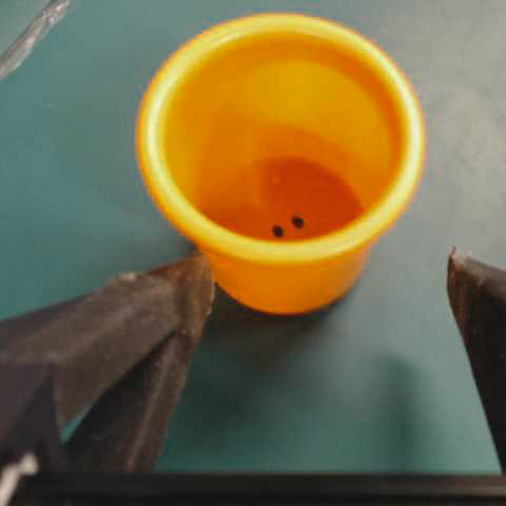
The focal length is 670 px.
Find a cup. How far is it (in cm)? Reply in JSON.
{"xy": [279, 127], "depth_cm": 16.3}
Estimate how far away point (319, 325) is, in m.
0.180
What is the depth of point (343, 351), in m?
0.178
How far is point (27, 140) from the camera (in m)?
0.199
